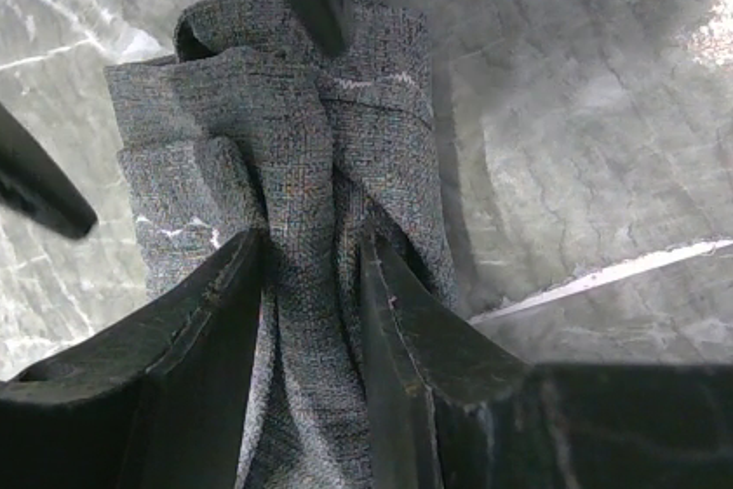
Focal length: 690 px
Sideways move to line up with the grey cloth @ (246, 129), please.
1.3 cm to the left.

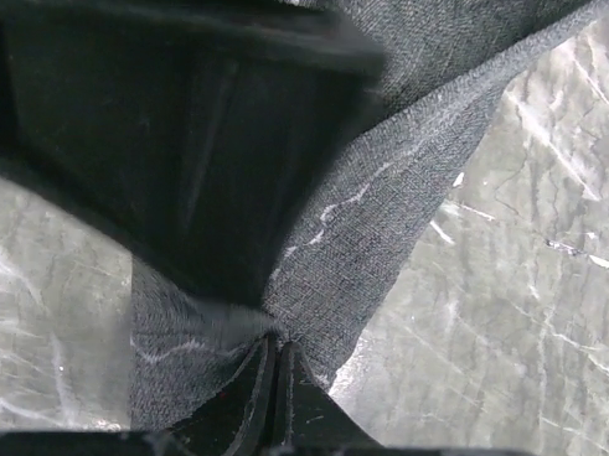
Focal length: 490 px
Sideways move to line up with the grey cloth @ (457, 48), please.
5.6 cm to the right.

